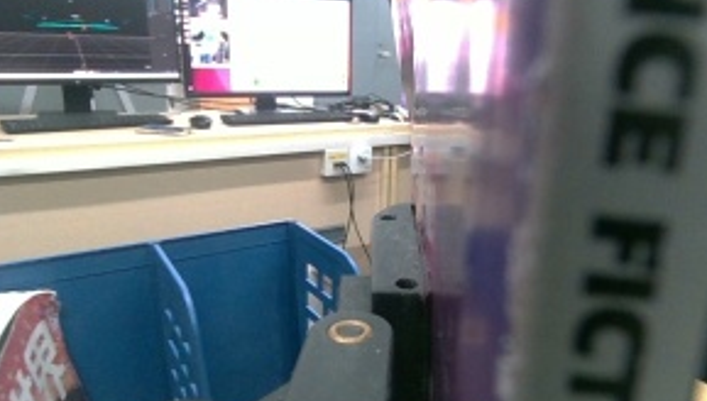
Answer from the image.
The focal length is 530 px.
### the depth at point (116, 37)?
I'd say 169.9 cm.

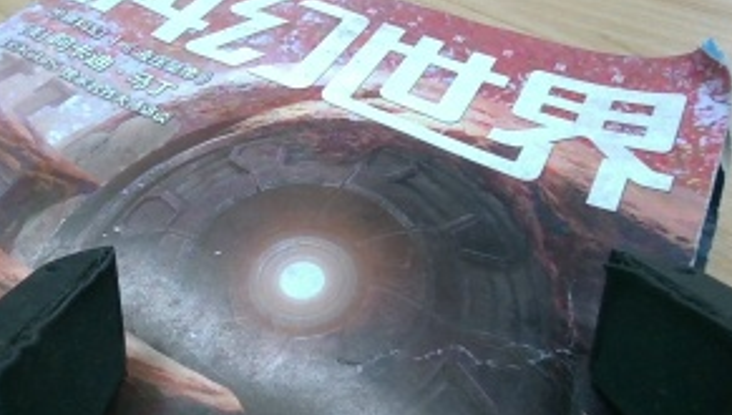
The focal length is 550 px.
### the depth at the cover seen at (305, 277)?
I'd say 10.7 cm.

